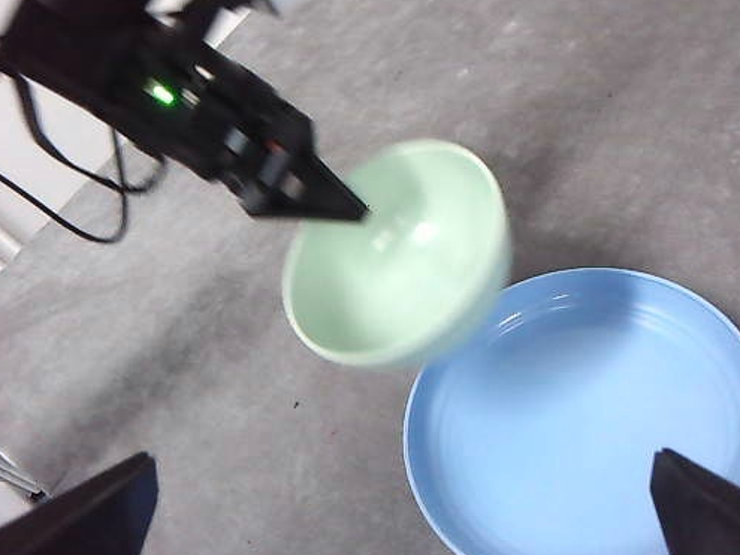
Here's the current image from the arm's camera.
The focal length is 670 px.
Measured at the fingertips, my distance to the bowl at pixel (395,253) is 32.7 centimeters.
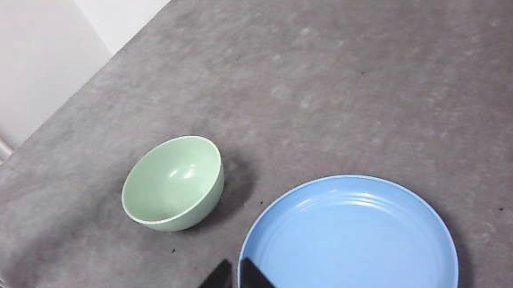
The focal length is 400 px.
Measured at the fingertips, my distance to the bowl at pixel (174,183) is 44.3 centimeters.
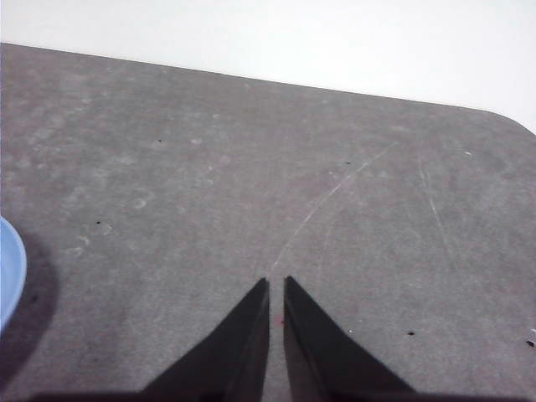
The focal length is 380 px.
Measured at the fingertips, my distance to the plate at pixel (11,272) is 19.8 centimeters.
